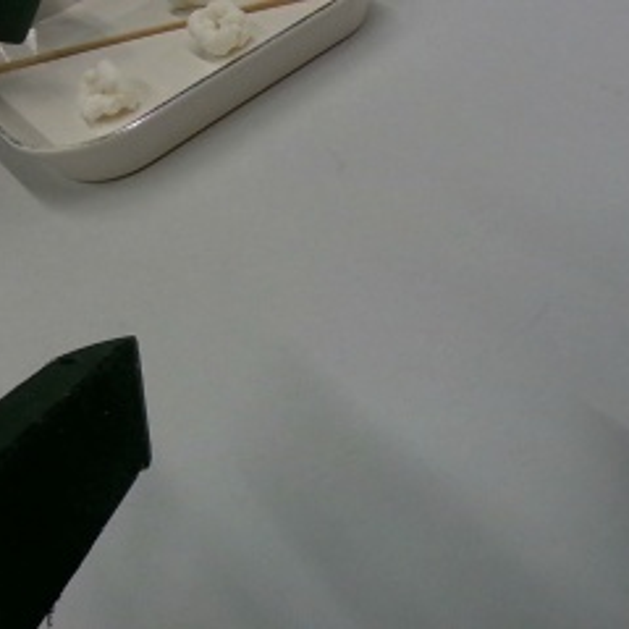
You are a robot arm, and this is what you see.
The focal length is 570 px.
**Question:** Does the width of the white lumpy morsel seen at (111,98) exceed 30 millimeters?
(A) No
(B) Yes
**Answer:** A

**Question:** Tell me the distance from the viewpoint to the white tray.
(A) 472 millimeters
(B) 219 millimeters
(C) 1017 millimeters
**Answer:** B

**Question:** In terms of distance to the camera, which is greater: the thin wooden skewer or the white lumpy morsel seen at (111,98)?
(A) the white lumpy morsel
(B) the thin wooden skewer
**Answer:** B

